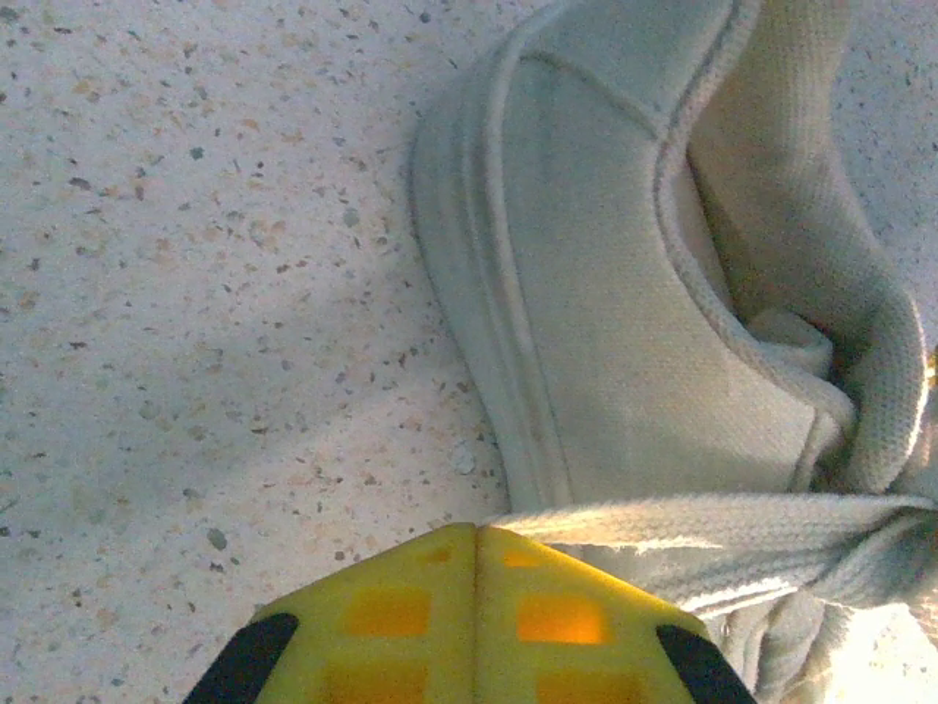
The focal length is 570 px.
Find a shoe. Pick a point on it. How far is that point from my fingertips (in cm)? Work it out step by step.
Where the fingertips would meet: at (476, 560), depth ≈ 9.3 cm
Shoe: at (679, 311), depth ≈ 9.6 cm
Forward = object depth − fingertip depth = 9.6 − 9.3 = 0.3 cm
Right of the fingertips ≈ 3.4 cm
Down from the fingertips ≈ -4.1 cm
Total distance = √(forward² + right² + down²) = √(0.3² + 3.4² + (-4.1)²) = 5.3 cm
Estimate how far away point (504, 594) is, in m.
0.069
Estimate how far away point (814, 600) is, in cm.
11.3
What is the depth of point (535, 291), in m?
0.116
